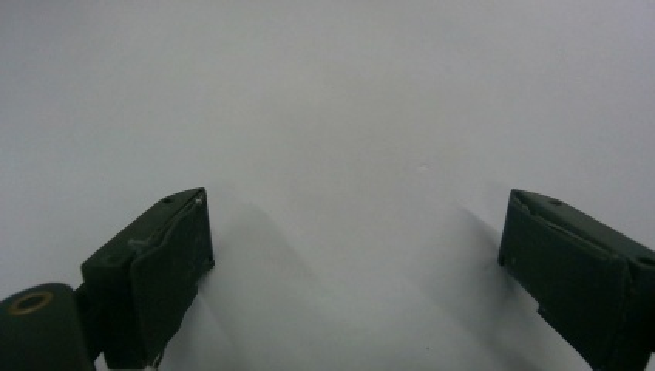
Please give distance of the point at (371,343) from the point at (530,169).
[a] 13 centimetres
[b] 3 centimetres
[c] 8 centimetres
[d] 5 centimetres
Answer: [c] 8 centimetres
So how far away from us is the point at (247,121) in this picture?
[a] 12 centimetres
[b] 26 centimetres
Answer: [a] 12 centimetres
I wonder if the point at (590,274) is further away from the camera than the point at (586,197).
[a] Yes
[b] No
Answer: [b] No
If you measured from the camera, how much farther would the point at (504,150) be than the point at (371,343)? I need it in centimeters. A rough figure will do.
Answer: 3 centimetres
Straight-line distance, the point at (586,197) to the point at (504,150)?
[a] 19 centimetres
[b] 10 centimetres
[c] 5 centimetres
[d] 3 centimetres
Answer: [d] 3 centimetres
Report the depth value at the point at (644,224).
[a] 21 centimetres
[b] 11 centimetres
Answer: [b] 11 centimetres
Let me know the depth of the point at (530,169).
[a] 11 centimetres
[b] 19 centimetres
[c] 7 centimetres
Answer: [a] 11 centimetres
